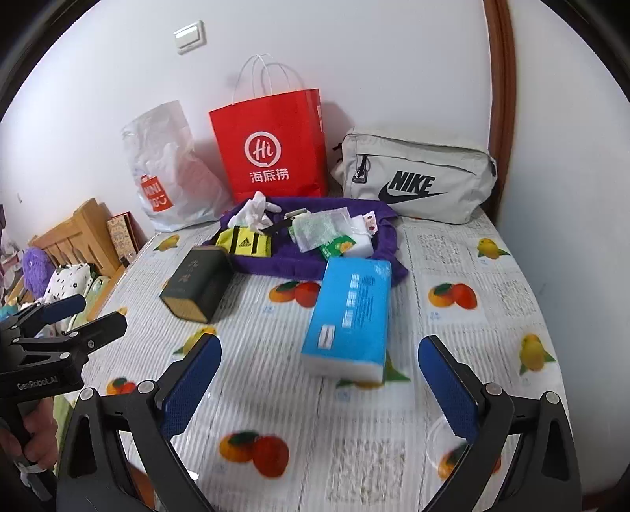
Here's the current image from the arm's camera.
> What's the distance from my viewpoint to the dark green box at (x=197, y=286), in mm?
around 323 millimeters
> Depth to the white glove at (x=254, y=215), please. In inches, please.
around 18.8 inches
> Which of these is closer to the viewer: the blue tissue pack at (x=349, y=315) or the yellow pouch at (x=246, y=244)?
the blue tissue pack
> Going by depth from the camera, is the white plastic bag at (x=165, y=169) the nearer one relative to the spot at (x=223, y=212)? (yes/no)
yes
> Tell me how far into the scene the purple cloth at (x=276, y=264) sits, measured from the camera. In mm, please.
around 386 millimeters
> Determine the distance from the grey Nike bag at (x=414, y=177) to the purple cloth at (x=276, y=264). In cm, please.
around 31.9 centimeters
